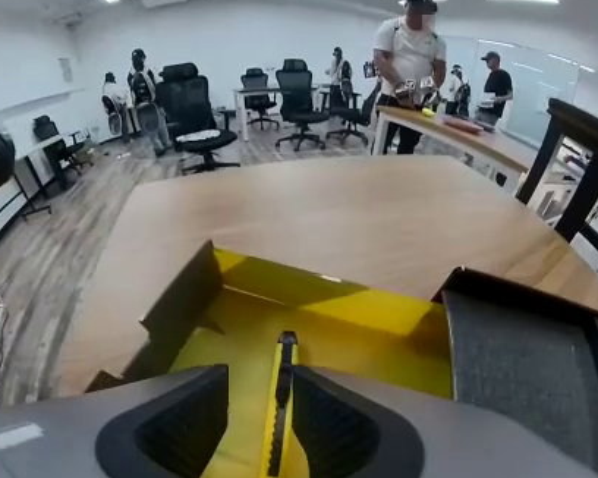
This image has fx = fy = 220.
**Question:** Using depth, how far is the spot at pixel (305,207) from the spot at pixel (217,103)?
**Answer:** Around 5.25 meters

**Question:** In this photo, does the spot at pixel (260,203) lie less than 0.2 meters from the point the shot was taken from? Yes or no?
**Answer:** No

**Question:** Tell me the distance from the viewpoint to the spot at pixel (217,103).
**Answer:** Around 4.28 meters

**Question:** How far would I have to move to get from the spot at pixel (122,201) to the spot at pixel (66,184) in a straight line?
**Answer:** Around 1.71 meters

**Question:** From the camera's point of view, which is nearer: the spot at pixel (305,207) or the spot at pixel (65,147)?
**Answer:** The spot at pixel (305,207)

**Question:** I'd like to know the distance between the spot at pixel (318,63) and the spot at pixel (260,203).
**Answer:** Around 5.70 meters

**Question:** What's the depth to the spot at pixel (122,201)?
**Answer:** Around 1.78 meters

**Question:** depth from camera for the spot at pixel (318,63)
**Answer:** Around 4.41 meters

